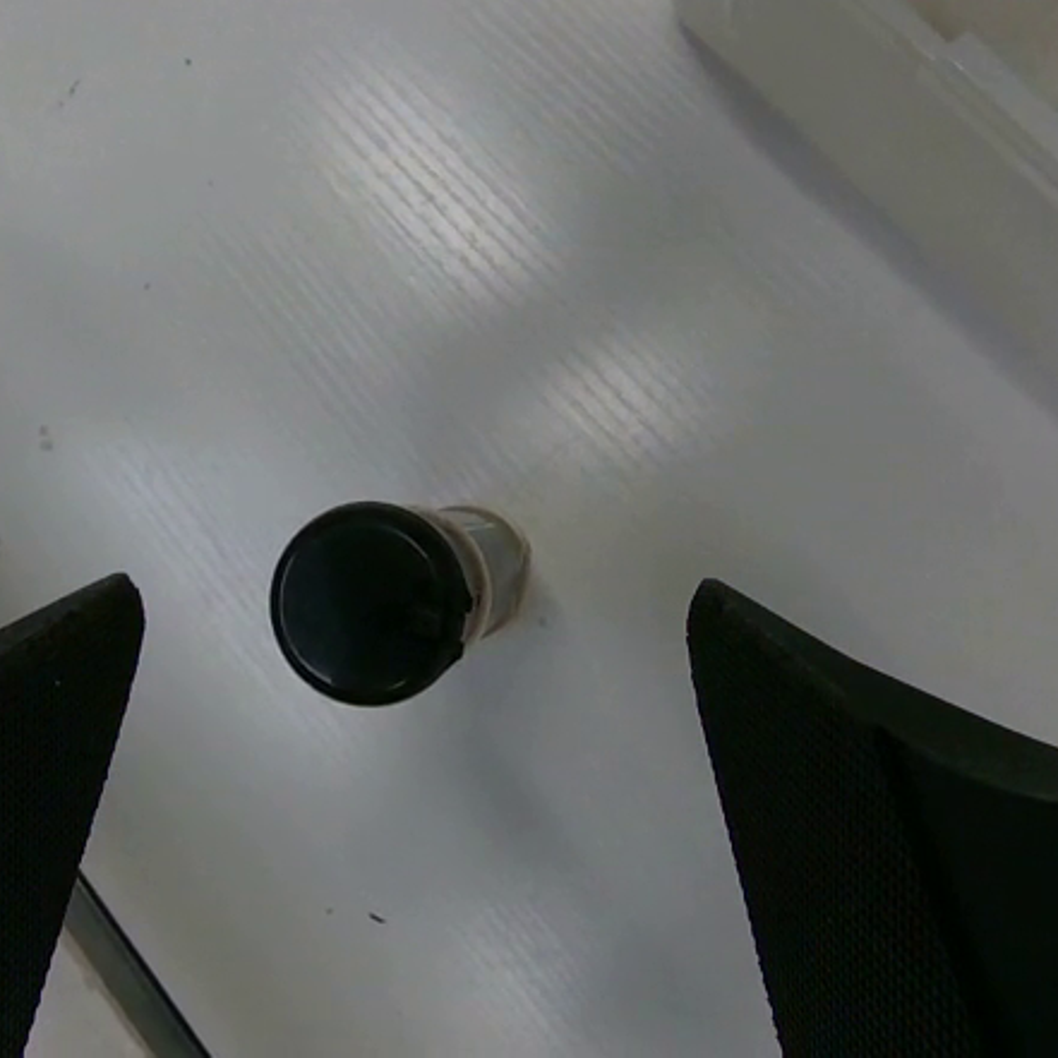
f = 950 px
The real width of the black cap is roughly 4.0 centimetres.
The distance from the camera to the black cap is 18.5 centimetres.
